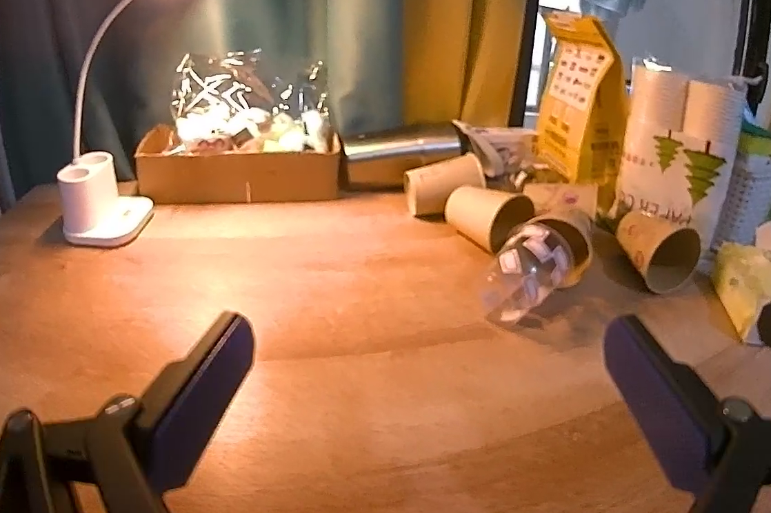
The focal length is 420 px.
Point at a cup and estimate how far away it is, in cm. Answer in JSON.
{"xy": [480, 213], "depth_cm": 41.4}
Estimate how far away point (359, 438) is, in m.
0.22
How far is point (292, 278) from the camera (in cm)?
36.0
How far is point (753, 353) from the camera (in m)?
0.28
